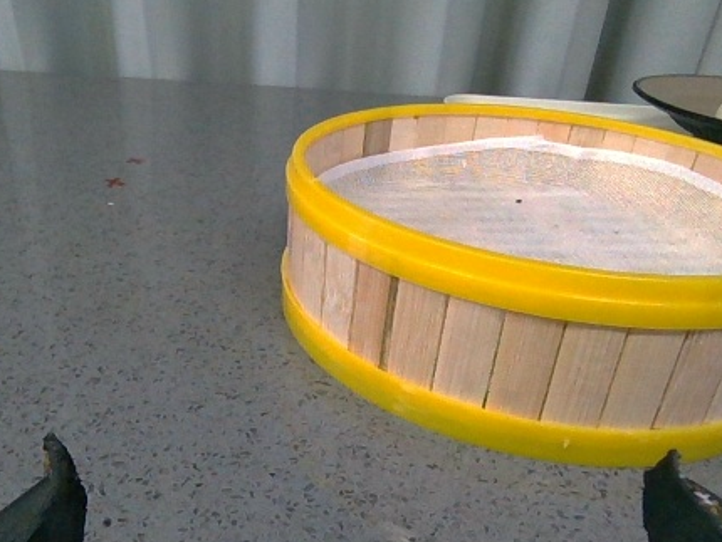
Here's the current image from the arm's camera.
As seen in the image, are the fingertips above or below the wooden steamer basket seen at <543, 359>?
Below

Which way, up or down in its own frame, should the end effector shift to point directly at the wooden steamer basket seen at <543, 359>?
down

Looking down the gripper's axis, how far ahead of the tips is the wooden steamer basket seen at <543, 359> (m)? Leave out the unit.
0.096

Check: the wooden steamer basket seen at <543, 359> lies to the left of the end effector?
No

